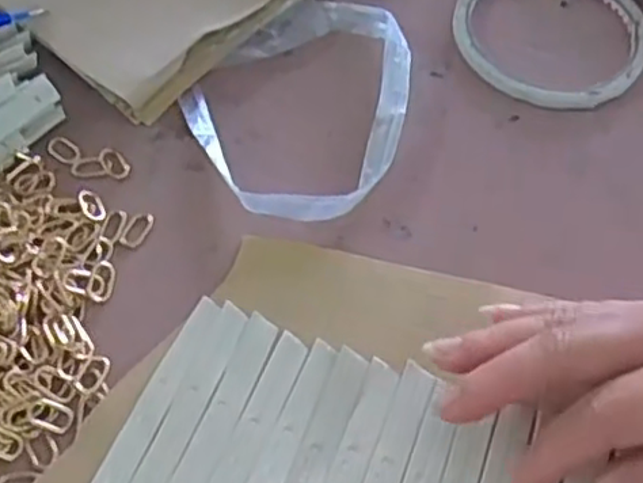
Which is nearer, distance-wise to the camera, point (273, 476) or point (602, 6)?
point (273, 476)

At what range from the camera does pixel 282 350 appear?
332 mm

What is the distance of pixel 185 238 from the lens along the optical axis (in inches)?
14.27

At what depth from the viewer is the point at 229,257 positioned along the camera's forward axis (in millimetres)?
356

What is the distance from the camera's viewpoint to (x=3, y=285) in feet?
1.100

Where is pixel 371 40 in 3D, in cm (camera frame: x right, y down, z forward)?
(2.4, -9.8, 40.4)

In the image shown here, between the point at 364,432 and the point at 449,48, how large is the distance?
0.192 meters

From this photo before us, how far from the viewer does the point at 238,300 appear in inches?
13.69

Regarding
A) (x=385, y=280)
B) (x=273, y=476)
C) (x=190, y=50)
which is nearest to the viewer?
(x=273, y=476)

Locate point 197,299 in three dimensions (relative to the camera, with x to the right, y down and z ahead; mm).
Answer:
(-51, 24, 348)

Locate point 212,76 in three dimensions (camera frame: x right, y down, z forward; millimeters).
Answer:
(-52, -78, 395)

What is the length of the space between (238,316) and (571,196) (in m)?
0.156

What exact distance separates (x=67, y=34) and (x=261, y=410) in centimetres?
20.5

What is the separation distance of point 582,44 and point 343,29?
117 millimetres

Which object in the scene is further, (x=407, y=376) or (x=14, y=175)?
(x=14, y=175)

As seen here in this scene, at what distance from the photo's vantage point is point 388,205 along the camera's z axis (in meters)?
0.363

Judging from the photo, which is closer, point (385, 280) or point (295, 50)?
point (385, 280)

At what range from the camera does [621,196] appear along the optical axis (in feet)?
1.199

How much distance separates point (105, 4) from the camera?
1.327 ft

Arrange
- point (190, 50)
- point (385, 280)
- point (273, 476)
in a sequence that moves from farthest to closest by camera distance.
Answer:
point (190, 50) > point (385, 280) > point (273, 476)

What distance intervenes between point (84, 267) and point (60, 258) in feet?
0.035

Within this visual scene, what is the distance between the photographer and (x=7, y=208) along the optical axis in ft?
1.185
